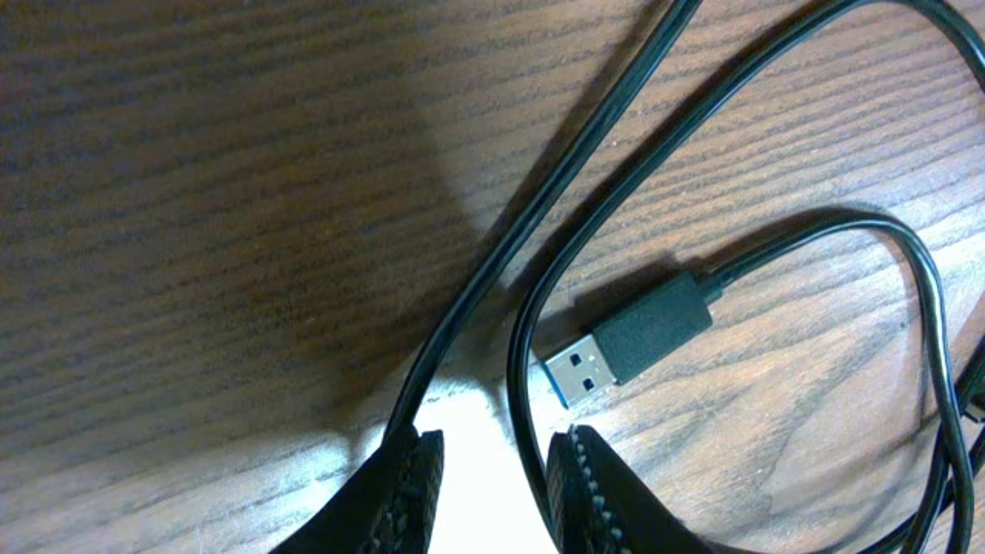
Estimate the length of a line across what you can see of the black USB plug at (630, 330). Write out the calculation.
True size ≈ 1.5 cm
Endpoints: (616, 309), (652, 363)
Size in the image = sqrt((652 - 616)^2 + (363 - 309)^2) = 65 px
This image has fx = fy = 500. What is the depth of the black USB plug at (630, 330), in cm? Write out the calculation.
Depth = focal length * true size / size in the image = 500 * 1.5 / 65 = 11.5 cm
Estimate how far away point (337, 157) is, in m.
0.089
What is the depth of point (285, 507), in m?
0.103
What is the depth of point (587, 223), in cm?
10.6
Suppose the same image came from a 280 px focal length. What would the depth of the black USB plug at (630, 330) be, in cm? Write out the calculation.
Depth = focal length * true size / size in the image = 280 * 1.5 / 65 = 6.5 cm
